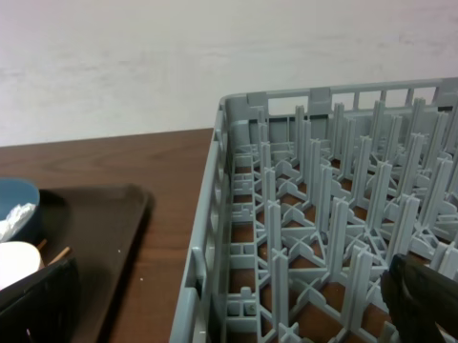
Say whether the bowl located at <0, 265> is less than 40 cm from the pincer tips.
yes
